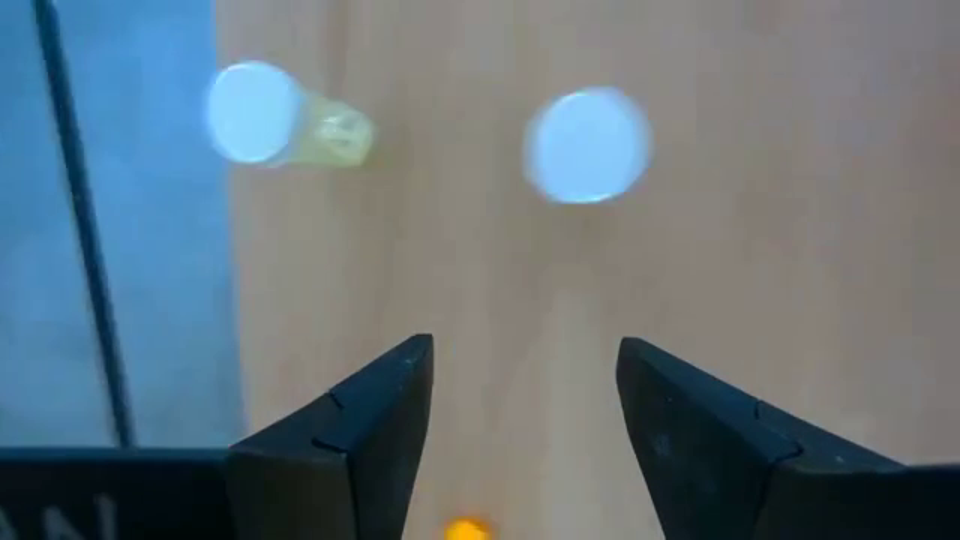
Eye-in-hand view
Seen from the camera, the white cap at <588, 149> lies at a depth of 113 millimetres.
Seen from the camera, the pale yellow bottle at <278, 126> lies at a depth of 131 millimetres.
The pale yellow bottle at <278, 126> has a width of 23 millimetres.
